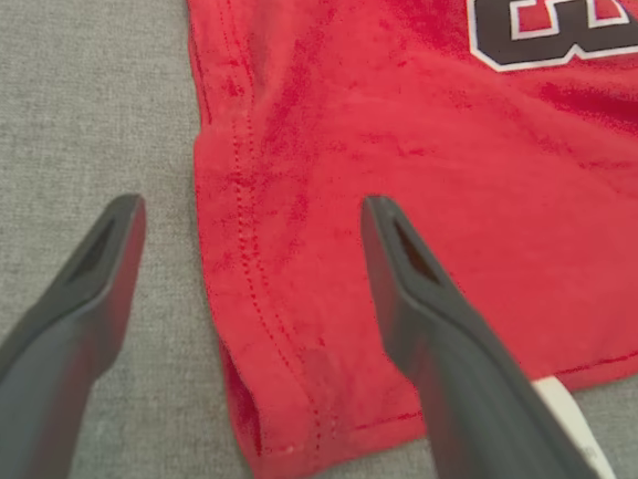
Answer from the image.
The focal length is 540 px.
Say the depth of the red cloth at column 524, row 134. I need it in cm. 21.9
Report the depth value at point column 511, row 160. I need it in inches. 8.2
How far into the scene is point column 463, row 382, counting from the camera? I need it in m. 0.073
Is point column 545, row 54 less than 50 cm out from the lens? yes
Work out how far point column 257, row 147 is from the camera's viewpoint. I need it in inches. 6.4
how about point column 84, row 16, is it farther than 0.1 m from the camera yes
